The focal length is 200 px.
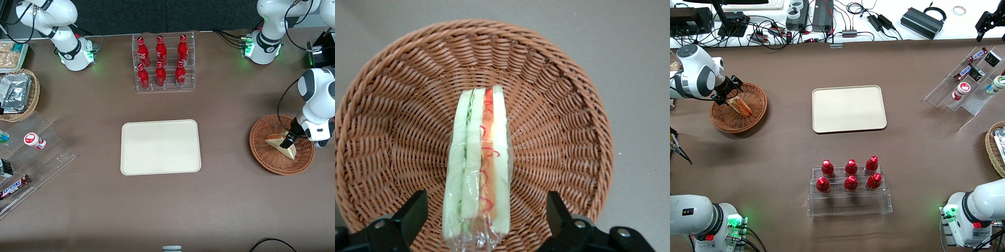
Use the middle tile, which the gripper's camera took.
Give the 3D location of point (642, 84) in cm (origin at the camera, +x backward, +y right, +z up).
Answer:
(-27.1, 18.6, 5.9)

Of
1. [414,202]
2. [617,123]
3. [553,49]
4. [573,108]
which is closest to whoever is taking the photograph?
[414,202]

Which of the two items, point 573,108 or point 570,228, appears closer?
point 570,228

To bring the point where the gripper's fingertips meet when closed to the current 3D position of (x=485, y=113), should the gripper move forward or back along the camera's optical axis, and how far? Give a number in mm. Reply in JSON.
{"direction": "forward", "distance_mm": 31}

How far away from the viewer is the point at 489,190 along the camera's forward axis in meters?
0.152

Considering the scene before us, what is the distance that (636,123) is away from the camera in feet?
0.906

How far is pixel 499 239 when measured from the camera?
14.2 cm

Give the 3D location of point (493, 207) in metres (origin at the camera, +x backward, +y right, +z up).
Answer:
(-0.146, -0.007, -0.057)

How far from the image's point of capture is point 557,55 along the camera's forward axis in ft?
0.670

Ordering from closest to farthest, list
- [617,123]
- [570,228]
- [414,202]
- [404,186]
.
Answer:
[570,228]
[414,202]
[404,186]
[617,123]

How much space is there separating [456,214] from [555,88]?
0.165 m

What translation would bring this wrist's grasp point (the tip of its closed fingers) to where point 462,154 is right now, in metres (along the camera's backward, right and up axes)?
(-0.005, -0.022, 0.031)

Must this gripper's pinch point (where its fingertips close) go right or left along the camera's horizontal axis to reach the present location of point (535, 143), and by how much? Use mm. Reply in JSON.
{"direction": "right", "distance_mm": 51}

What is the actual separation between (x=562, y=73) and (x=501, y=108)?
0.243 feet

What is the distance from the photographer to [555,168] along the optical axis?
0.848ft

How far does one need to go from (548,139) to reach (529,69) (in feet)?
0.286

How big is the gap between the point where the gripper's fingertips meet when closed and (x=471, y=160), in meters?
0.030

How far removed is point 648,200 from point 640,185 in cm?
2.6

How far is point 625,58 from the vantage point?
0.265 m

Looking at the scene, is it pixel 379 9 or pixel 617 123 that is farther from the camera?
pixel 617 123

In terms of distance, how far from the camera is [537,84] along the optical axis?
0.242 metres

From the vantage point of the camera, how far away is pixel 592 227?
102mm

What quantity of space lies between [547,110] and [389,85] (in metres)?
0.181

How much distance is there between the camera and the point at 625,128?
275mm

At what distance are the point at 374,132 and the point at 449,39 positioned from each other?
0.434 ft

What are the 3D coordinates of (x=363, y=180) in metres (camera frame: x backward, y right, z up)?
(-0.221, -0.154, -0.056)

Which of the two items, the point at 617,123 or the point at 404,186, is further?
the point at 617,123
